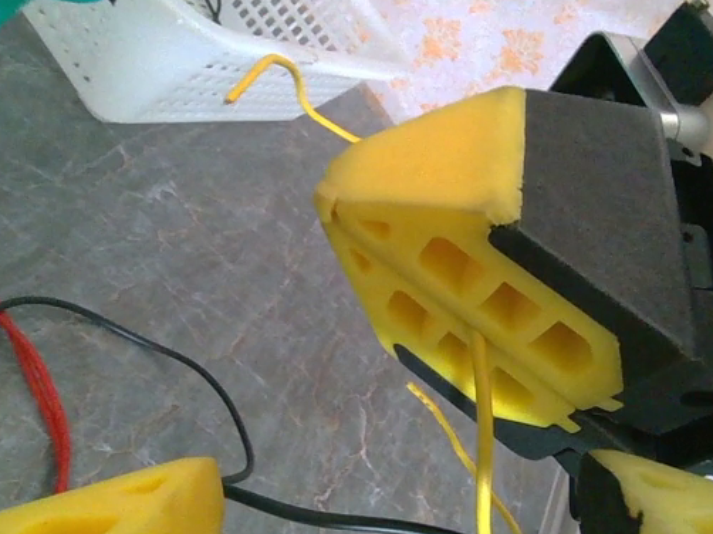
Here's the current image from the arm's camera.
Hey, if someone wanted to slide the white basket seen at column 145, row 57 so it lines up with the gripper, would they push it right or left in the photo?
right

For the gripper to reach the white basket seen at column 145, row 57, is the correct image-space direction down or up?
up

